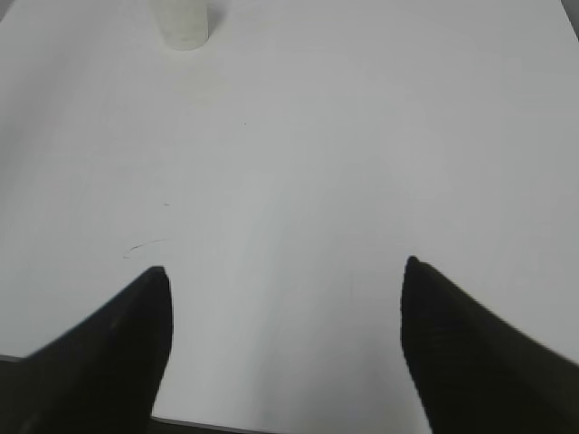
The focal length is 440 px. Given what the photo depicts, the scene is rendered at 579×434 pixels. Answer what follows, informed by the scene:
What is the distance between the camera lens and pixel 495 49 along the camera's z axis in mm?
517

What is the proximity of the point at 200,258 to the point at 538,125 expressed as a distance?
35.1cm

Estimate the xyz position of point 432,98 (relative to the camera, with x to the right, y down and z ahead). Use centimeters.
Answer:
(14.7, -10.7, 46.5)

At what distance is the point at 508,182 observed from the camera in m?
0.398

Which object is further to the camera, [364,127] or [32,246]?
[364,127]

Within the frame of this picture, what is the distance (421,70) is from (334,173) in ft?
0.597

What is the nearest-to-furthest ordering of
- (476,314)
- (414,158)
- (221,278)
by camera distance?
(476,314), (221,278), (414,158)

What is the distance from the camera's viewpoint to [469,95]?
46.8 cm

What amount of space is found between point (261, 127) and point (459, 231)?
0.205 meters

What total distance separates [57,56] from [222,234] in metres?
0.305

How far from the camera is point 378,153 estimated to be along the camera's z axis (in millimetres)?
417

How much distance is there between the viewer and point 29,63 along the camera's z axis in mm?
485

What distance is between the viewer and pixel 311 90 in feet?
1.538

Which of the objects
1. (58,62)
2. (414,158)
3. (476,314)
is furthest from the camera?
(58,62)

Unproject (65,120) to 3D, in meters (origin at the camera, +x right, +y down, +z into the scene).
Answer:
(-0.219, -0.078, 0.434)

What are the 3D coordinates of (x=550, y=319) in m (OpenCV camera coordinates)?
(0.187, 0.086, 0.323)

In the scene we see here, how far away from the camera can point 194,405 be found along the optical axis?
11.21 inches

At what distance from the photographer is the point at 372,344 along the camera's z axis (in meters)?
0.309

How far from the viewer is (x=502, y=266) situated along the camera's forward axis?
0.347 m

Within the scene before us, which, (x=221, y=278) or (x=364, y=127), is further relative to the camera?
(x=364, y=127)

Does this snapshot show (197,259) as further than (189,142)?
No

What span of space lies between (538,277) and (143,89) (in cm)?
40.4

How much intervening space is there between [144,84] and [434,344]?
1.451ft
